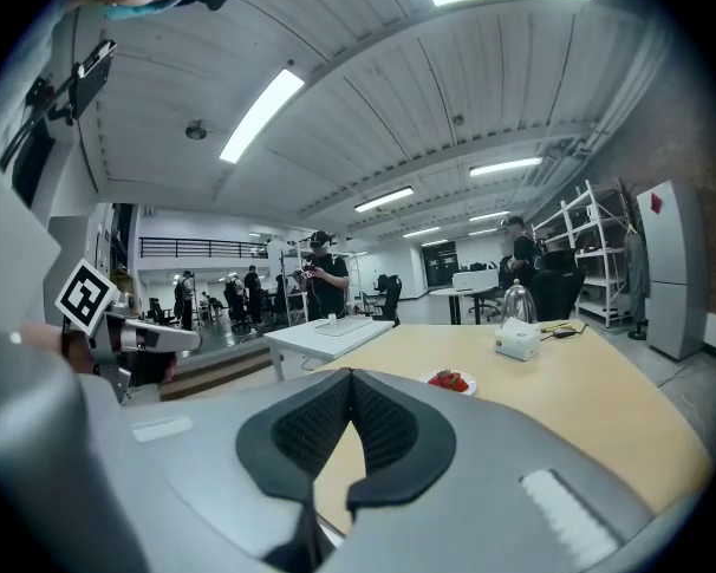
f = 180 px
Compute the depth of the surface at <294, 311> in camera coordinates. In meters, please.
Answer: ~3.646m.
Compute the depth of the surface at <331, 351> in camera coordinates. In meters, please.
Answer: ~0.807m.
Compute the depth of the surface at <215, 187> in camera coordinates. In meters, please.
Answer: ~2.156m.
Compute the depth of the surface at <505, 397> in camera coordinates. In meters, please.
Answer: ~0.308m.
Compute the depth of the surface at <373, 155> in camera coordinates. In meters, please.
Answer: ~2.255m.
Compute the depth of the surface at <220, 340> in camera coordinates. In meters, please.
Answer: ~2.800m.
